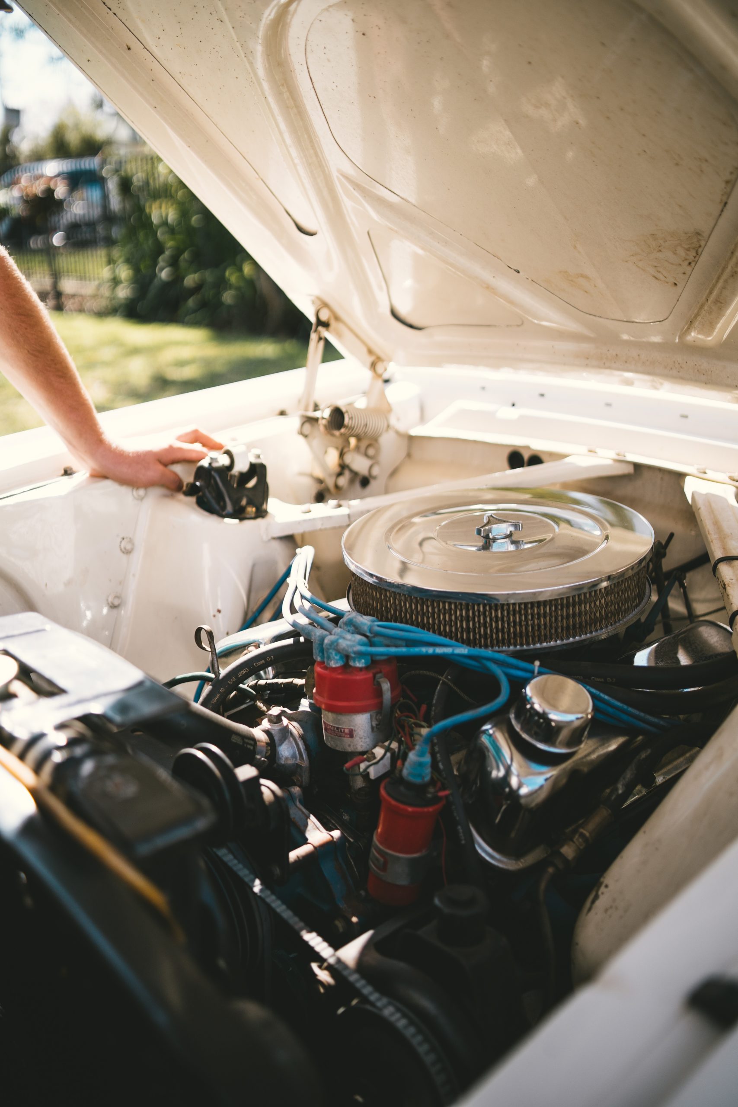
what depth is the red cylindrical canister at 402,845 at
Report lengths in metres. 1.03
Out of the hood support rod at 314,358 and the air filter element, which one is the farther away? hood support rod
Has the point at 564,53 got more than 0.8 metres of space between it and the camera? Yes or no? yes
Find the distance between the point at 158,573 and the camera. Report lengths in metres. 1.53
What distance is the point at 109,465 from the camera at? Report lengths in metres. 1.52
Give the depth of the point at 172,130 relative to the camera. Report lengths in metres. 1.49
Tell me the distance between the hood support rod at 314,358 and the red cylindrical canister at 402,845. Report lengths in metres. 1.06
